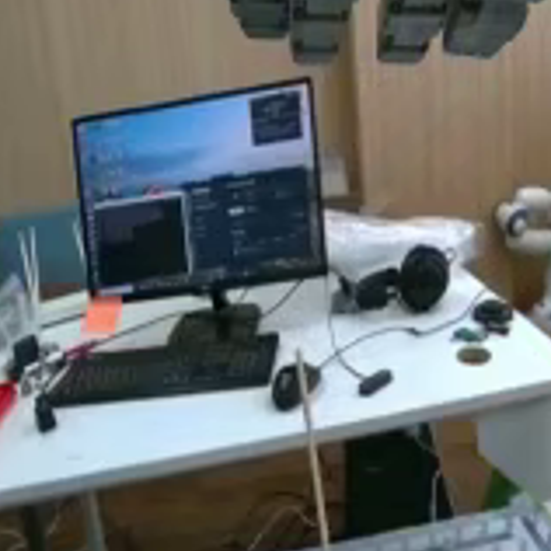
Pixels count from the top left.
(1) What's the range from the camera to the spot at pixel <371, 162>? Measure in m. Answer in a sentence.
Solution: The spot at pixel <371, 162> lies at roughly 2.471 meters from the camera.
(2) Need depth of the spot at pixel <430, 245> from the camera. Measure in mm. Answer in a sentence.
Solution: The range from the camera to the spot at pixel <430, 245> is 1018 millimeters.
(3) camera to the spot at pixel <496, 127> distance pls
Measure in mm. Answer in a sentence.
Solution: The camera is separated from the spot at pixel <496, 127> by 2470 millimeters.
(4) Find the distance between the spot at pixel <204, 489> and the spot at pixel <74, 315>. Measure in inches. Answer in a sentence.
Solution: In the real scene, the spot at pixel <204, 489> and the spot at pixel <74, 315> are separated by 32.6 inches, point to point.
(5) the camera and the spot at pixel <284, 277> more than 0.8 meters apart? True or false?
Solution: true
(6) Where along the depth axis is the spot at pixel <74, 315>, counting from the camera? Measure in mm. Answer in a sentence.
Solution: The estimated depth of the spot at pixel <74, 315> from the camera is 1328 millimeters.
